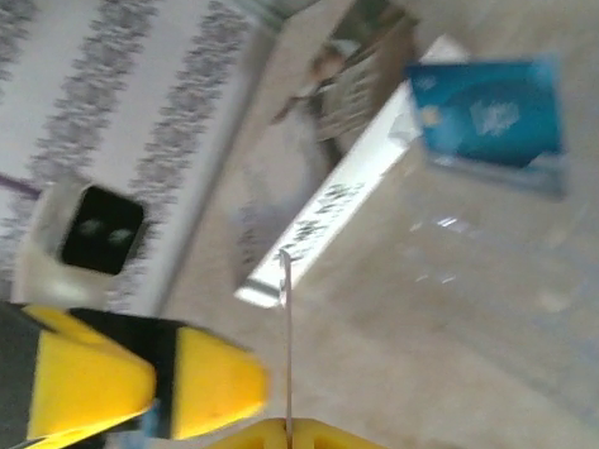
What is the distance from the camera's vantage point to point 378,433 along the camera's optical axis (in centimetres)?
30.7

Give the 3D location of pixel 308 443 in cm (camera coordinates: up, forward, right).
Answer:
(-3.5, 7.8, 0.1)

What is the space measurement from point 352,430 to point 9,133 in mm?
595

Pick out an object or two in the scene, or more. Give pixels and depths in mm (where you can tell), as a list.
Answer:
- long white-and-blue box [347,191]: 412 mm
- table [286,330]

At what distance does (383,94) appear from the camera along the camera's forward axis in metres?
0.385

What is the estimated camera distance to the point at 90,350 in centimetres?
16.0

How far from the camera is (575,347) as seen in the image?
0.233 meters

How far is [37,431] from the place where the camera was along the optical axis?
149mm

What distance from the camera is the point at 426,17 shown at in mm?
455

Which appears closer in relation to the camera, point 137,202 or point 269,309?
point 137,202

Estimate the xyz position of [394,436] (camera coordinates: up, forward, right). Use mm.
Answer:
(-130, 296, 58)

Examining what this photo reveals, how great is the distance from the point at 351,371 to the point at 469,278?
10.8 centimetres

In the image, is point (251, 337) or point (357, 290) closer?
point (357, 290)

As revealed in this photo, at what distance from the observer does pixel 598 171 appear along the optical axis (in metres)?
0.262

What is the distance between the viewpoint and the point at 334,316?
0.390 m

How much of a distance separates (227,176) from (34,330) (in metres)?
0.563

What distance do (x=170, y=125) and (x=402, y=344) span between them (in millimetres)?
559

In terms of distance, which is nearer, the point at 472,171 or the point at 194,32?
the point at 472,171
